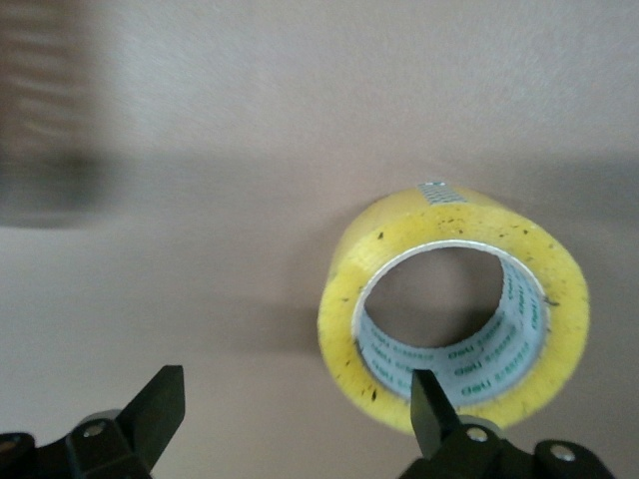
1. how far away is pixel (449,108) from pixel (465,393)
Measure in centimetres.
Roughly 13.3 centimeters.
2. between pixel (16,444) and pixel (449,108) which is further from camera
It would be pixel (449,108).
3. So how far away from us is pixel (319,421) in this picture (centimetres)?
About 24.1 centimeters from the camera.
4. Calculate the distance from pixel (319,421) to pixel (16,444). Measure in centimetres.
I get 17.1 centimeters.
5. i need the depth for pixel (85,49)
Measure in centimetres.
About 18.9 centimeters.
